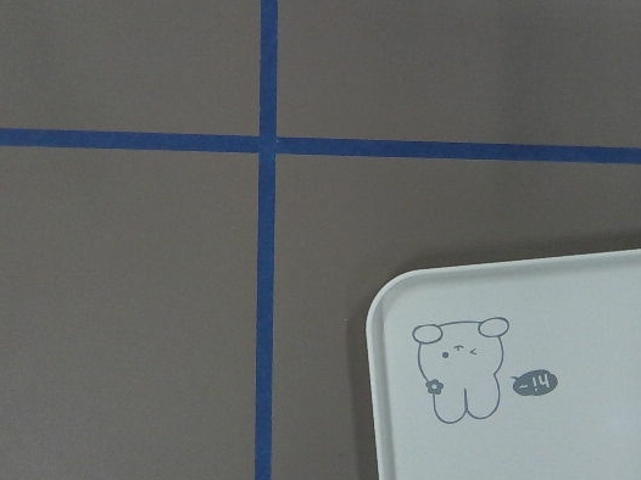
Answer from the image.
The camera sees the spot at (x=233, y=346) at a depth of 0.340 m.
As far as I can tell, the spot at (x=412, y=264) is 0.342 m from the camera.
The real-world distance between the spot at (x=612, y=221) and the spot at (x=154, y=420) is approximately 0.304 m.
Looking through the camera, the spot at (x=325, y=313) is about 0.341 m away.
From where the picture was taken, the spot at (x=378, y=403) is about 0.338 m away.
The camera is separated from the spot at (x=612, y=221) by 0.345 m.
